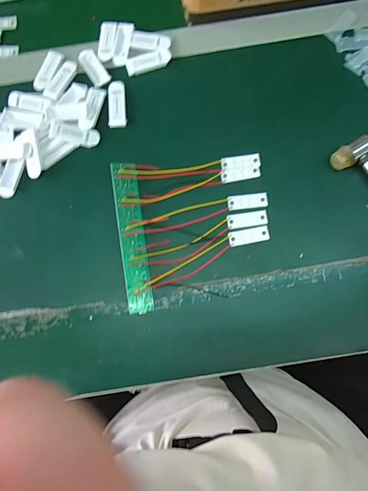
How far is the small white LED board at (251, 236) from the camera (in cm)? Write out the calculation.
Edge pixels: (228, 240), (269, 232)
Physical size ≈ 4.8 cm
Size in pixels = sqrt((269 - 228)^2 + (240 - 232)^2) = 42 px
Focal length ≈ 330 px
Distance from the camera = focal length * physical size / size in pixels = 330 * 4.8 / 42 = 37.7 cm
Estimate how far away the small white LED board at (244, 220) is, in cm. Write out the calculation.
Edge pixels: (226, 223), (267, 217)
Physical size ≈ 4.8 cm
Size in pixels = sqrt((267 - 226)^2 + (223 - 217)^2) = 41 px
Distance from the camera = focal length * physical size / size in pixels = 330 * 4.8 / 41 = 38.6 cm
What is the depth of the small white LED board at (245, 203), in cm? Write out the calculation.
Edge pixels: (227, 204), (267, 199)
Physical size ≈ 4.9 cm
Size in pixels = sqrt((267 - 227)^2 + (204 - 199)^2) = 40 px
Distance from the camera = focal length * physical size / size in pixels = 330 * 4.9 / 40 = 40.4 cm
